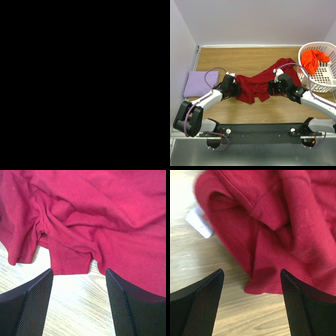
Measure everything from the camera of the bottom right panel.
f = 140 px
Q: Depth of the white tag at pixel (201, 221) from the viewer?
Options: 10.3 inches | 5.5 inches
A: 5.5 inches
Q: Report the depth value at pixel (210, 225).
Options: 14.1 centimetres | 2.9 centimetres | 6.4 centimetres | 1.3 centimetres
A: 14.1 centimetres
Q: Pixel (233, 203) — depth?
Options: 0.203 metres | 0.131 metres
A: 0.131 metres
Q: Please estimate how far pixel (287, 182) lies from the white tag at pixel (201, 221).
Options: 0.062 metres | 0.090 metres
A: 0.090 metres
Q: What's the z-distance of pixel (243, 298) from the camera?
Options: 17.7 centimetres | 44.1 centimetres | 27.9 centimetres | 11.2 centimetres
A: 17.7 centimetres
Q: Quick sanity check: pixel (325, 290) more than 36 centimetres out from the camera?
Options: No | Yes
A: No
